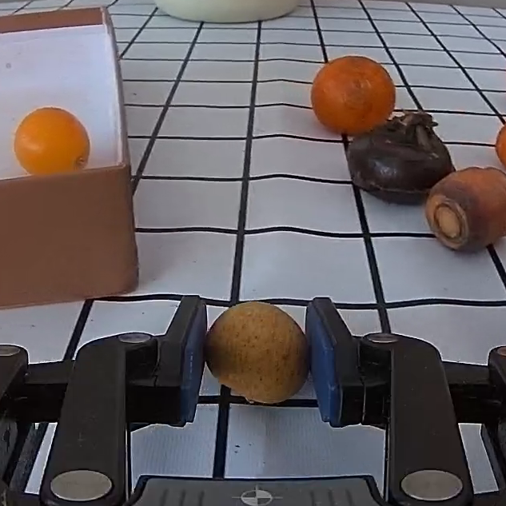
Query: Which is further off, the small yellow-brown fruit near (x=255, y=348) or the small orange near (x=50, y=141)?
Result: The small orange.
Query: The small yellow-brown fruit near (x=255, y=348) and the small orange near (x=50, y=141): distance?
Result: Around 0.146 m.
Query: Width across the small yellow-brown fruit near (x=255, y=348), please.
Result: Around 0.026 m.
